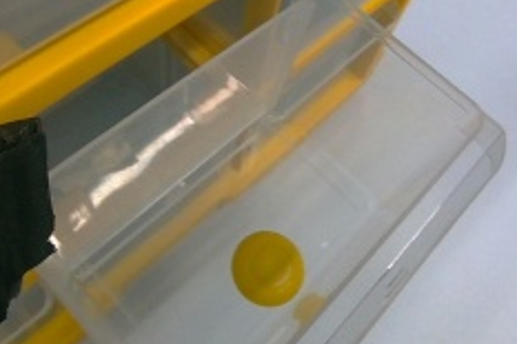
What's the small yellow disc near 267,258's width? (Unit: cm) About 2.7 cm across.
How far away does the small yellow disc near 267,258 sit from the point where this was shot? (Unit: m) Roughly 0.186 m from the viewpoint.
